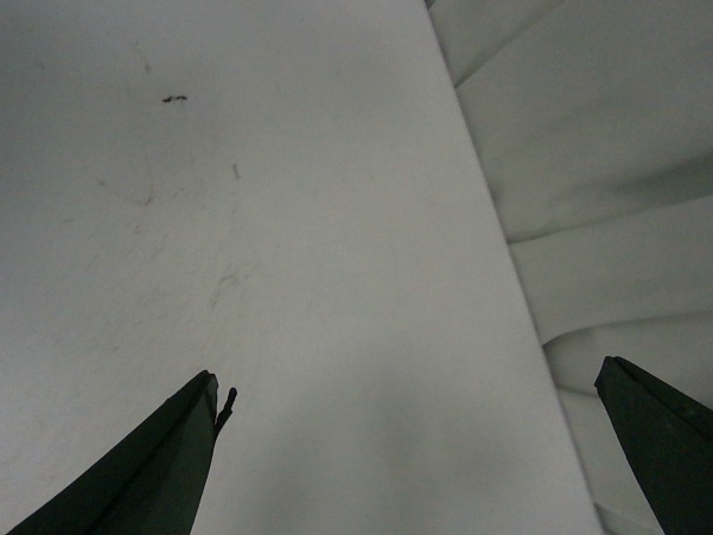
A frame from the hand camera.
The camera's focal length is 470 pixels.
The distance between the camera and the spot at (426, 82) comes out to 39 cm.
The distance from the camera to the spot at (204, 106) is 28 cm.
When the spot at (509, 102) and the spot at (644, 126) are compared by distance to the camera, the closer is the spot at (644, 126).
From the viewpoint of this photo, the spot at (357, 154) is 33 cm away.
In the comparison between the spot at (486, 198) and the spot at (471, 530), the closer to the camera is the spot at (471, 530).
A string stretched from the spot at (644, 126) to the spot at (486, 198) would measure 13 cm.
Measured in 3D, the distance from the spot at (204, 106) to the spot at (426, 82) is 19 cm.
